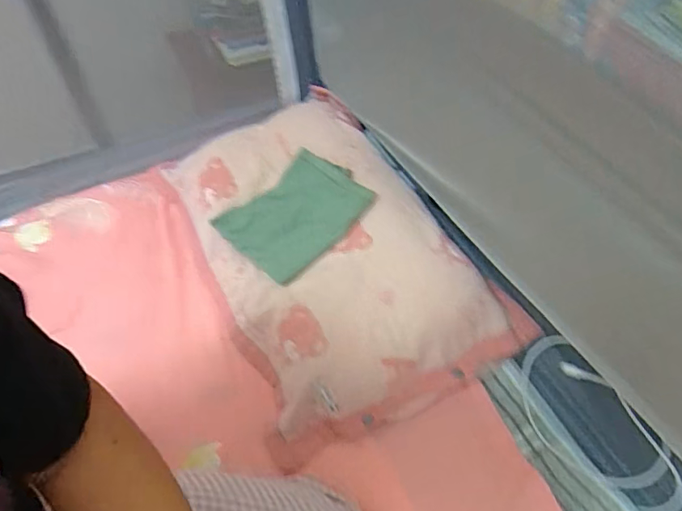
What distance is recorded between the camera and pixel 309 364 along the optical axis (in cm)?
58.9

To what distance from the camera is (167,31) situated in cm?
126.9

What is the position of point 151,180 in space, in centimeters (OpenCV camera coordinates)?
(-31.9, -12.6, 80.5)

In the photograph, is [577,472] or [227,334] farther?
[227,334]

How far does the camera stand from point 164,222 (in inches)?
30.65

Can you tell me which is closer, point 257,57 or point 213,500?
point 213,500

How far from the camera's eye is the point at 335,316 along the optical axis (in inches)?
24.00

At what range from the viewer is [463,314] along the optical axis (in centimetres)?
58.9

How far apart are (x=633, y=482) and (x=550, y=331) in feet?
0.608

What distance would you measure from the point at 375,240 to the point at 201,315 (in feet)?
0.934

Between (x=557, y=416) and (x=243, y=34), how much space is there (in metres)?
0.970

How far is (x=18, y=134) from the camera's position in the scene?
1249mm

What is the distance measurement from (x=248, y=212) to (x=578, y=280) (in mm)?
445

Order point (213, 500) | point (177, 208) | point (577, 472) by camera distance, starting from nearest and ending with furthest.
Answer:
point (213, 500), point (577, 472), point (177, 208)

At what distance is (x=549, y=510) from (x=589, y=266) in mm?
280

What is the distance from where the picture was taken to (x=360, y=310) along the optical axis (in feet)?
2.003

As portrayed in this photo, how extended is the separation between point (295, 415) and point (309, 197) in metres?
0.305

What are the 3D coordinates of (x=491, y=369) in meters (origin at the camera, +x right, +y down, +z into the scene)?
(0.195, 0.147, 0.627)

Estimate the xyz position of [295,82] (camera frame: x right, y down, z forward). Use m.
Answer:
(-0.082, -0.312, 0.867)

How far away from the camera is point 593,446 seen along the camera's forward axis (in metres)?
0.578

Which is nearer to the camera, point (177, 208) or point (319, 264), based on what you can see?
point (319, 264)

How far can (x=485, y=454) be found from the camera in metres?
0.571

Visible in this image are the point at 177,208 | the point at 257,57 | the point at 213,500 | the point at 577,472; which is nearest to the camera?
the point at 213,500
